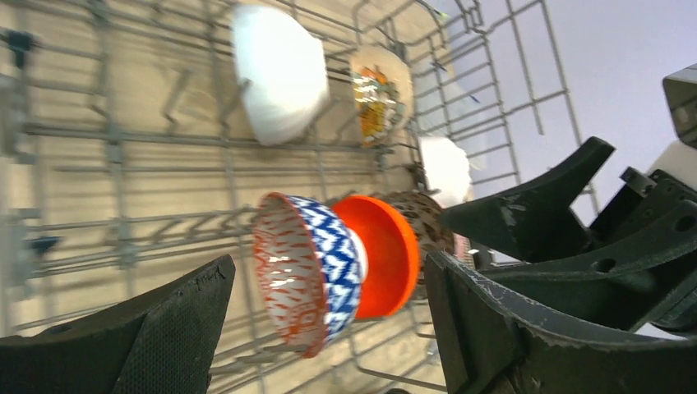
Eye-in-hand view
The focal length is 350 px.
Q: Check the distance from my fingertips to the blue-patterned bowl at (337, 254). Answer in a sentence.
A: The blue-patterned bowl at (337, 254) sits 9.1 centimeters from the gripper's fingertips.
Q: The white bowl at (279, 53): nearer than 26 centimeters to the end effector's fingertips? (yes/no)
A: Yes.
